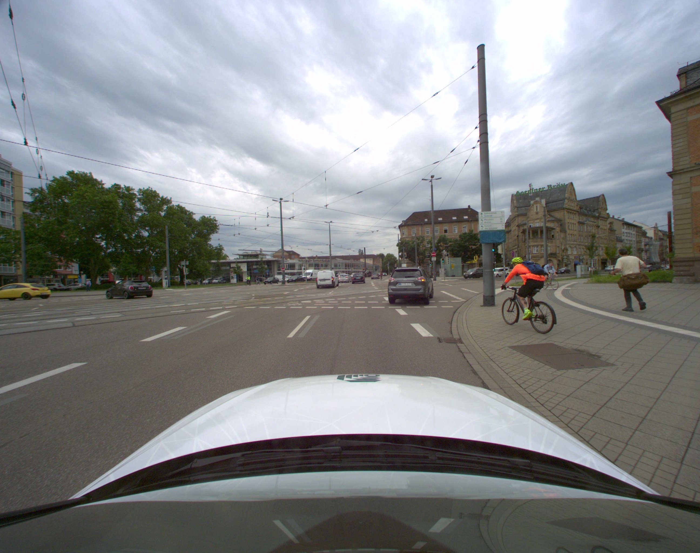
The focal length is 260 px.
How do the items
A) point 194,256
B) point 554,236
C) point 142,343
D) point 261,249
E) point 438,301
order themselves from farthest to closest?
1. point 554,236
2. point 194,256
3. point 261,249
4. point 438,301
5. point 142,343

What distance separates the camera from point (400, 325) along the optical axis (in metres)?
7.32

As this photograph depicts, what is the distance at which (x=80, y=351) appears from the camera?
17.3 ft

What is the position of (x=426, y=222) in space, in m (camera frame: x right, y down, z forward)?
(20.97, -15.23, 76.99)

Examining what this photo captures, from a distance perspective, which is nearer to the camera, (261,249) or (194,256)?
(261,249)

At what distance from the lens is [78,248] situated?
4265 centimetres

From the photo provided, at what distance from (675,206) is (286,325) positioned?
23.1m

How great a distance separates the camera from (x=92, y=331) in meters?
7.05

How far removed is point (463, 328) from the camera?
6.80 metres

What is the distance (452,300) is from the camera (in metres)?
12.9

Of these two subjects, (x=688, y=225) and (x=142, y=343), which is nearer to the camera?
(x=142, y=343)

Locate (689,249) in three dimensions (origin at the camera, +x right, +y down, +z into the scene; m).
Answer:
(19.35, -1.48, 15.14)

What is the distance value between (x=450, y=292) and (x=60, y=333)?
58.0 ft

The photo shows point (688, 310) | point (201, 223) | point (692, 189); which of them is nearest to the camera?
point (688, 310)

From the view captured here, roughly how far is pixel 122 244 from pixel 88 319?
48.8 m

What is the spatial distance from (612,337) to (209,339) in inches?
334

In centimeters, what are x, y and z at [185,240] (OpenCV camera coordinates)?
(-4013, -794, 6204)

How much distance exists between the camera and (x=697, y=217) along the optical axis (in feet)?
48.8

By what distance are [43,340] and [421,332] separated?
897cm

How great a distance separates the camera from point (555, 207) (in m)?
79.9

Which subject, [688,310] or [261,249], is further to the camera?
[261,249]

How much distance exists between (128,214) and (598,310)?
6503 cm

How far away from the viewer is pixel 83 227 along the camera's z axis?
1948 inches
